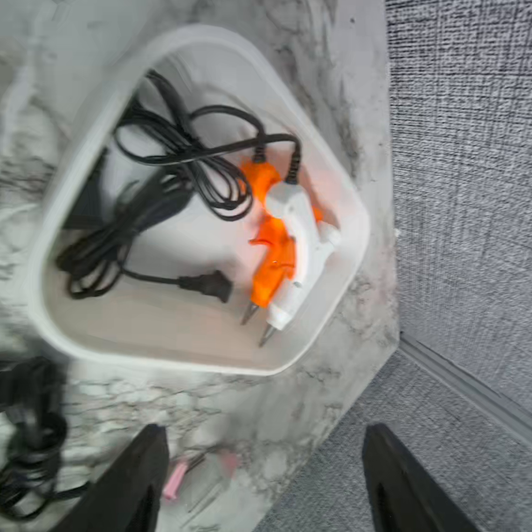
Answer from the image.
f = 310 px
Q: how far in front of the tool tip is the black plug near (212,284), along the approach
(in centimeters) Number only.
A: 15.9
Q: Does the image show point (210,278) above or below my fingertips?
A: Above
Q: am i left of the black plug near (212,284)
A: No
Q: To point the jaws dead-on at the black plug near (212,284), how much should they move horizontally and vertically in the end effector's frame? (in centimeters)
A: left: 4.0 / down: 4.3
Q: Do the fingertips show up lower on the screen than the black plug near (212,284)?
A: Yes
